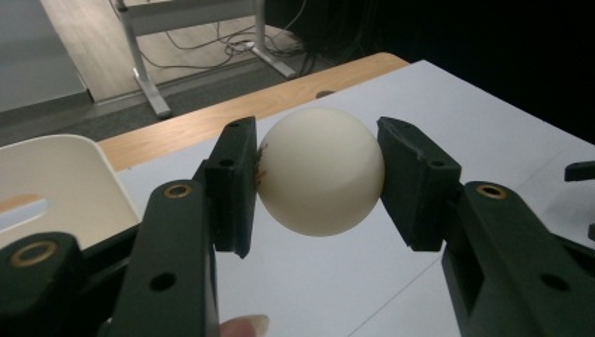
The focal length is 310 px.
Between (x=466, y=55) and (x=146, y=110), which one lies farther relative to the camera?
(x=146, y=110)

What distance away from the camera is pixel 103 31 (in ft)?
7.479

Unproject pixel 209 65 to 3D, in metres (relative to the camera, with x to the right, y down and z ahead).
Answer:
(-0.581, -0.685, 2.012)

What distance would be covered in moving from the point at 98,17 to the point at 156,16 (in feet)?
4.317

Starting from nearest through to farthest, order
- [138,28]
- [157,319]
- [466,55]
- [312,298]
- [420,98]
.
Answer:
[157,319] < [312,298] < [420,98] < [466,55] < [138,28]

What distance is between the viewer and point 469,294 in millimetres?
70

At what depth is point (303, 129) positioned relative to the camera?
104mm

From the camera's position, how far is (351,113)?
49.9cm

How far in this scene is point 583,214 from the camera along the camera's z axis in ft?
1.237

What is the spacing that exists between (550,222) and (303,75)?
1.758 metres

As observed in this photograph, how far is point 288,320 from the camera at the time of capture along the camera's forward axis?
0.867 feet

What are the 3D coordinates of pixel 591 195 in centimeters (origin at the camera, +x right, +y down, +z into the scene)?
(39.0, 3.6, 40.1)

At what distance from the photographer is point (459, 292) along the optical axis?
0.072m

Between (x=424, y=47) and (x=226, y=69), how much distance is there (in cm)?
120.9

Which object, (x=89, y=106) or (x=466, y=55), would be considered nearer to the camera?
(x=466, y=55)

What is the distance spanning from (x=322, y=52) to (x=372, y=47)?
0.528m

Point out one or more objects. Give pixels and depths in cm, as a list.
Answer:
- white ball [320,170]: 9.8 cm

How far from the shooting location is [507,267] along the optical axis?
55mm
